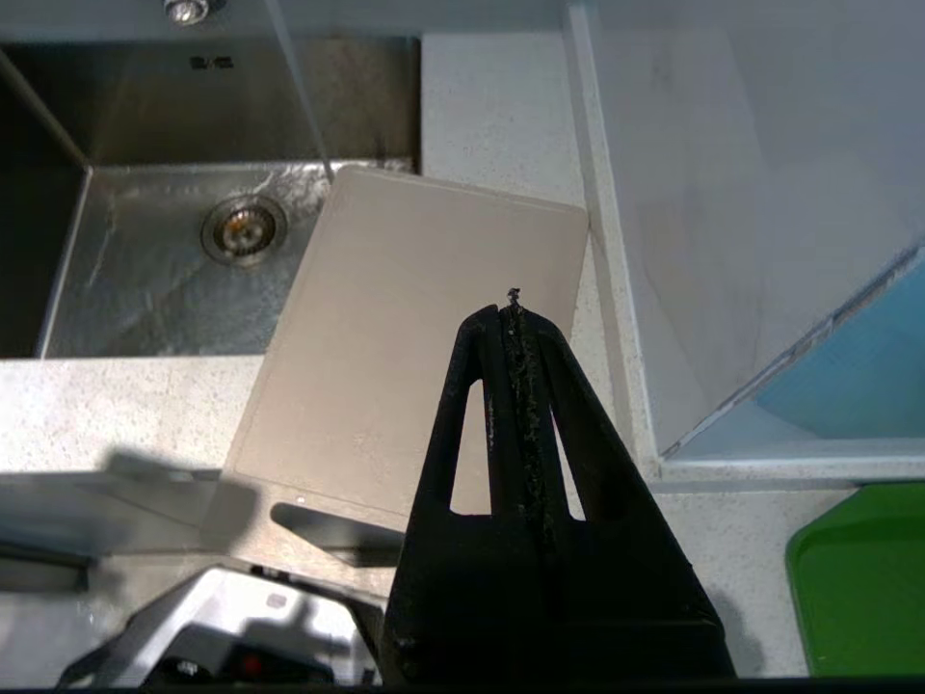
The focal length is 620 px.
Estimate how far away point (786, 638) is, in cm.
46.1
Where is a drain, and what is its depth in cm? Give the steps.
Pixel: (247, 220)
Endpoints: (201, 231), (285, 231)
Size in the image = 285 - 201 = 84 px
Actual size ≈ 11.6 cm
Distance from the camera = focal length * actual size / size in the image = 620 * 11.6 / 84 = 85.6 cm
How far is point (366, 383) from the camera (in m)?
0.54
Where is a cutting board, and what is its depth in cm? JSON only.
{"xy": [427, 244], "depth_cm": 59.2}
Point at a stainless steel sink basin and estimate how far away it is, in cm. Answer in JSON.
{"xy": [101, 239], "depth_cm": 83.5}
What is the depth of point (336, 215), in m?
0.61
